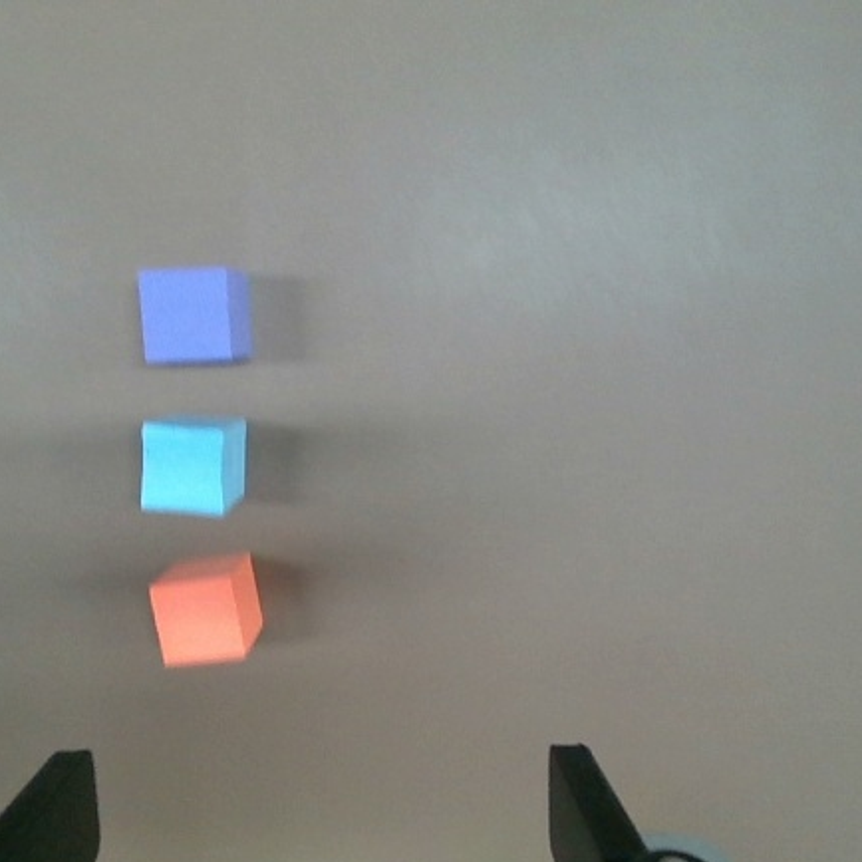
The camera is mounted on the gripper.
In this image, the orange block at [207, 616] sits on the gripper's left.
The blue block at [195, 308] is located 398 mm from the end effector's fingertips.
For the fingertips to be even with the orange block at [207, 616], the arm must advance 386 mm.
